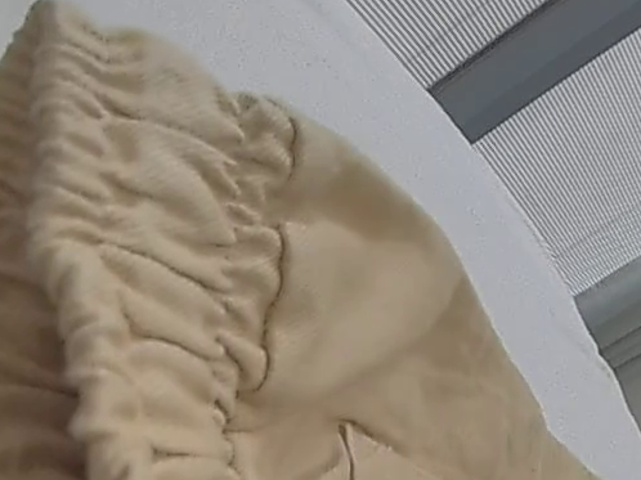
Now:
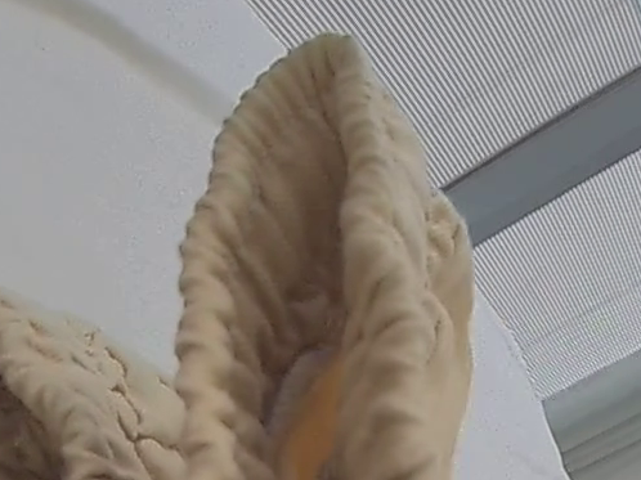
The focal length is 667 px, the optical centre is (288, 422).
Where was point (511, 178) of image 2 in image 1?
[500, 71]
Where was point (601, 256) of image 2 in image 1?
[608, 150]
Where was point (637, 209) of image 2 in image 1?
out of view
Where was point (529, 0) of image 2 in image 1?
out of view
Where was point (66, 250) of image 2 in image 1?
out of view
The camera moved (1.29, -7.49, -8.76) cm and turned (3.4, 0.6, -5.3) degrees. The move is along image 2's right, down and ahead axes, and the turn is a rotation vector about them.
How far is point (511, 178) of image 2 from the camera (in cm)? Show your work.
Match in image 1: (500, 71)
Lens distortion: too large to triangulate
Depth by eye ≈ 140.6 cm
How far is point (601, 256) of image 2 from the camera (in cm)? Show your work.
Match in image 1: (608, 150)
Lens distortion: too large to triangulate
Depth by eye ≈ 159.4 cm
